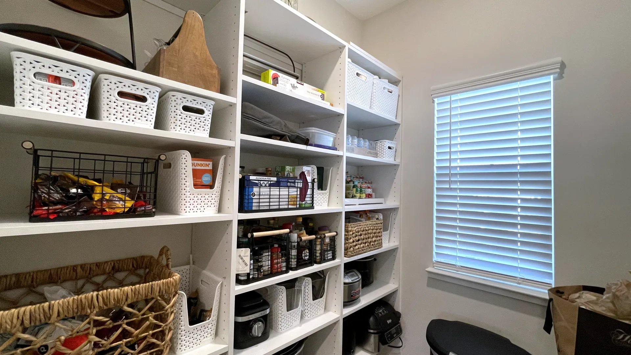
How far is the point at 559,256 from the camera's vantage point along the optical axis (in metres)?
1.42

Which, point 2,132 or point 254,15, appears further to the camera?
point 254,15

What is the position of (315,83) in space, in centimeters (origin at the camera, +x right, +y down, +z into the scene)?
(0, -59, 170)

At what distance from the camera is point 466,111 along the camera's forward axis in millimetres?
1724

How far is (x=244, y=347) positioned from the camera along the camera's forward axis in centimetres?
111

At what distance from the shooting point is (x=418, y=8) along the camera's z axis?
1.98 meters

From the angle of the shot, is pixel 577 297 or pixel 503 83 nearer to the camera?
pixel 577 297

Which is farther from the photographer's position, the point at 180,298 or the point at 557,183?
the point at 557,183

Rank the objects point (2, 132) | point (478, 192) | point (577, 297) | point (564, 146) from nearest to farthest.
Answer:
point (2, 132), point (577, 297), point (564, 146), point (478, 192)

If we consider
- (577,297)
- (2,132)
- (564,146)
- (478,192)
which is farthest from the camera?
(478,192)

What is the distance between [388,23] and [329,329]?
2.21 metres

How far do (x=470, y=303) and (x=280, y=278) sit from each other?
4.14ft

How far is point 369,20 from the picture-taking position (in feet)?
7.44

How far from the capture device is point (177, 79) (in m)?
0.93

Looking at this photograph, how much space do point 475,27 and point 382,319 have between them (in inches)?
77.2

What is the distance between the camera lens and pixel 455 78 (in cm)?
178

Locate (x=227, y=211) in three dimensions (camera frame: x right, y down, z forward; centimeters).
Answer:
(-34, 13, 105)

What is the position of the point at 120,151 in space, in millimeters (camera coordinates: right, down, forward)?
(-766, -101, 1063)

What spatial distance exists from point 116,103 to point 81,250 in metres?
0.59

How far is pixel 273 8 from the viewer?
1215 millimetres

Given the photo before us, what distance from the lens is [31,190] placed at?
708mm

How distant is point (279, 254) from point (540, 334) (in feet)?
4.81

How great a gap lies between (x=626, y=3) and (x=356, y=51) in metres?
1.29
